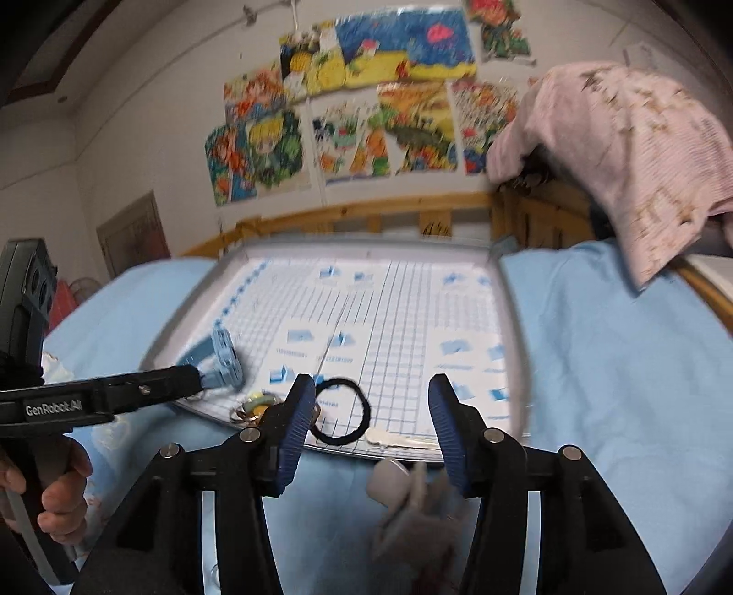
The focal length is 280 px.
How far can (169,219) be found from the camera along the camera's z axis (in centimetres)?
119.3

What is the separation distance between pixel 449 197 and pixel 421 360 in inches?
33.81

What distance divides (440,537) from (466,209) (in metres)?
1.021

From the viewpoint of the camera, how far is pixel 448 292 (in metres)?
0.295

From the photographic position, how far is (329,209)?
40.44 inches

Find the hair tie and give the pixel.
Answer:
(341, 414)

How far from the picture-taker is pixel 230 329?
0.281m

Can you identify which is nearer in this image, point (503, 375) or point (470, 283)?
point (503, 375)

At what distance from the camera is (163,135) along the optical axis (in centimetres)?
95.3

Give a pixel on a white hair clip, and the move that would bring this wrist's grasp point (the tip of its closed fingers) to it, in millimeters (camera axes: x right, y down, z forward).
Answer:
[403, 440], offset (22, 54, 51)

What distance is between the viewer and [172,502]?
1.72 inches

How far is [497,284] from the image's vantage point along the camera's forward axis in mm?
282

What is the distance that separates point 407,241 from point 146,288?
1.268 ft

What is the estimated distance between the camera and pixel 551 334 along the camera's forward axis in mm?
218

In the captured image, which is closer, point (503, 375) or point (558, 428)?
point (558, 428)

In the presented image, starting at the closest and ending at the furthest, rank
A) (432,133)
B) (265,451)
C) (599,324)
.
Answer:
(265,451) → (599,324) → (432,133)

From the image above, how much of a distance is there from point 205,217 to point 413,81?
1102 mm

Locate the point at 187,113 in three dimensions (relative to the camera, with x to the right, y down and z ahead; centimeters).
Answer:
(-87.8, -94.5, 89.3)

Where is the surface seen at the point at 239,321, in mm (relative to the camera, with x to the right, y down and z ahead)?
(-145, 13, 290)
